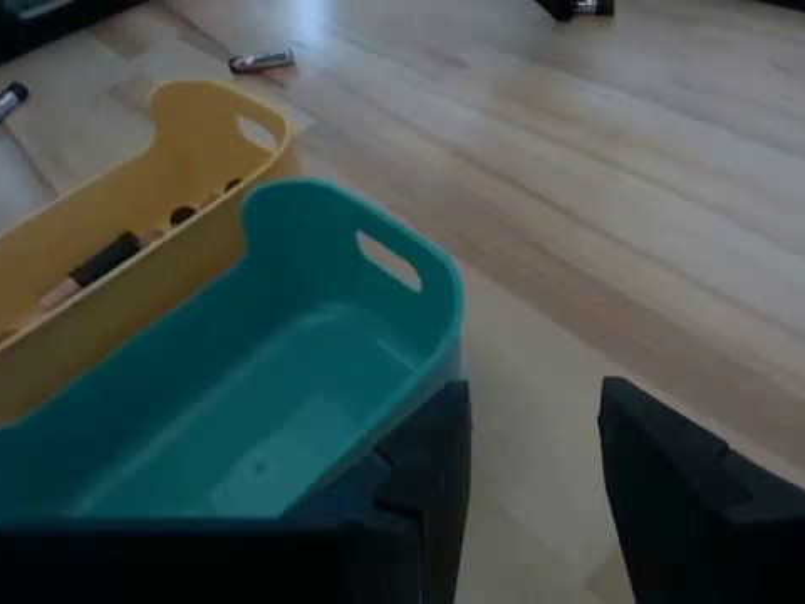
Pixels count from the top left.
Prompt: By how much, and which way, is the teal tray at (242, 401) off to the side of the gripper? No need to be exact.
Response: 10 cm to the left

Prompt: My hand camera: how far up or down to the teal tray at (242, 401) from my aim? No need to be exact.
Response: 5 cm down

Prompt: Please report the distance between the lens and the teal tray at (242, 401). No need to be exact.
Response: 21 cm

